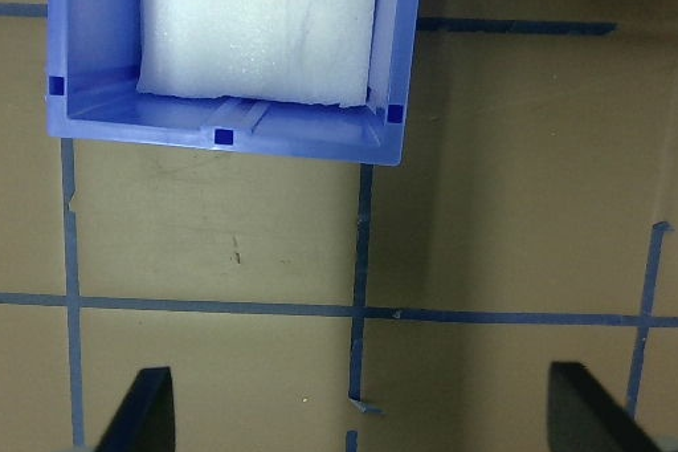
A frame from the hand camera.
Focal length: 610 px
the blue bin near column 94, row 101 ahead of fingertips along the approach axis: 9.0 in.
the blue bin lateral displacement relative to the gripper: Left by 5.8 in.
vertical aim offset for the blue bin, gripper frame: Up by 2.7 in.
